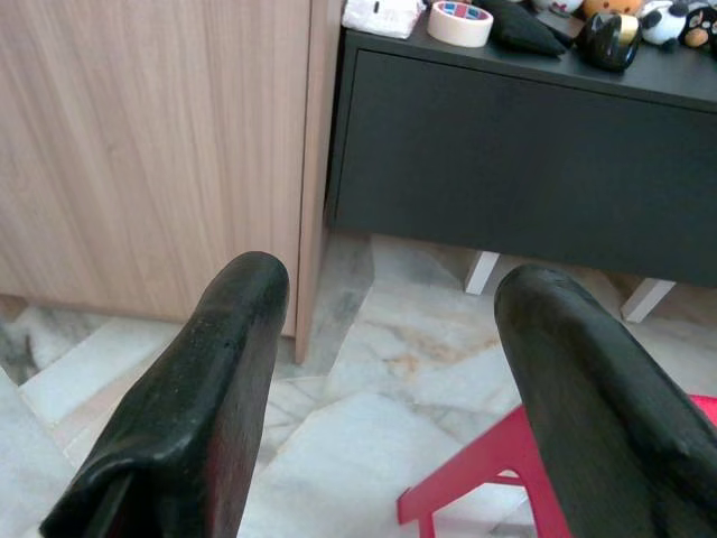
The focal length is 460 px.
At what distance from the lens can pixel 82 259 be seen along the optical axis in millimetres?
717

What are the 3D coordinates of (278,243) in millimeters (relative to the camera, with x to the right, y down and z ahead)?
(-122, -34, 663)

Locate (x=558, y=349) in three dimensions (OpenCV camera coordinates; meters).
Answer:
(0.033, 0.014, 0.077)

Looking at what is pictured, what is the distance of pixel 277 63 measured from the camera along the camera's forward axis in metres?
0.478

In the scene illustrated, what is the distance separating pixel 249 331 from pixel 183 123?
53.3 centimetres

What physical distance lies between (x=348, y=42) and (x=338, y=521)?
0.706 m

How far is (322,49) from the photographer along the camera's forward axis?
466 mm

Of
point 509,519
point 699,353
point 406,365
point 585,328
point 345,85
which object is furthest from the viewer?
point 699,353

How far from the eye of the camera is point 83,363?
0.817m

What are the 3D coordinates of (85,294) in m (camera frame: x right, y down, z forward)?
(-0.476, 0.047, 0.779)

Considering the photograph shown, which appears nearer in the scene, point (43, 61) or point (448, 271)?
point (43, 61)

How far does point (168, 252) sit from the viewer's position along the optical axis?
692mm

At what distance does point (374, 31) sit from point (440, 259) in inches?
25.47

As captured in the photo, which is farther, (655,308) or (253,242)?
(655,308)

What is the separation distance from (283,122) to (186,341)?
0.496 metres

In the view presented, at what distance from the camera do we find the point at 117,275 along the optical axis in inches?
29.05

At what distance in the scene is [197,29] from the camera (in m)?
0.458

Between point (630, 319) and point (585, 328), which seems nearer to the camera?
point (585, 328)

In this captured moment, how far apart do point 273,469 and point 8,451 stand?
16.07 inches

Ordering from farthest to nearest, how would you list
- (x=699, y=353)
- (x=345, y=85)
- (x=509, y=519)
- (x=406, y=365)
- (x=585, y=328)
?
(x=699, y=353) > (x=406, y=365) > (x=509, y=519) > (x=345, y=85) > (x=585, y=328)

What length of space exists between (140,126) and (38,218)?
0.840 ft

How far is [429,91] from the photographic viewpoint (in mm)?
661

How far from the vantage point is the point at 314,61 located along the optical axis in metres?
0.474
